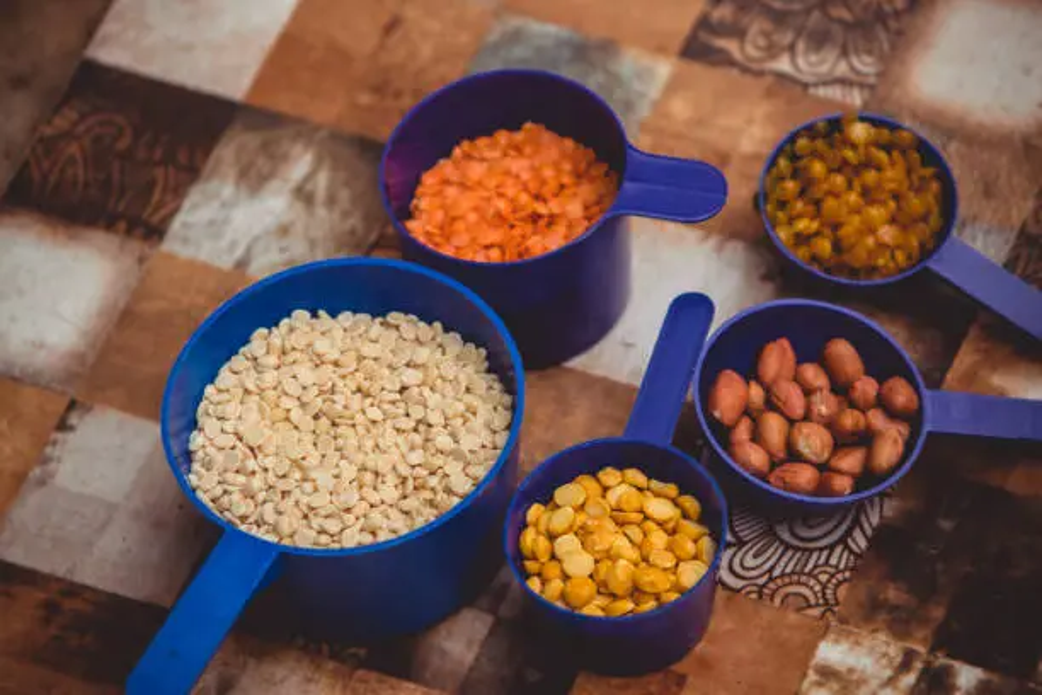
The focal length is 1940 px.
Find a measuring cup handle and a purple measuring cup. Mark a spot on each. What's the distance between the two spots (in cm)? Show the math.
Measuring cup handle: at (671, 368), depth ≈ 52.0 cm
Purple measuring cup: at (658, 464), depth ≈ 51.1 cm
Gap in the image plane ≈ 2.5 cm
Depth gap = 52.0 - 51.1 = 0.9 cm
Total distance = √(gap in the image plane² + depth gap²) = √(2.5² + 0.9²) = 2.7 cm
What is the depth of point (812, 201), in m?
0.555
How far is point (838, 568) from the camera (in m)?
0.525
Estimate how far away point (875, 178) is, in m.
0.550
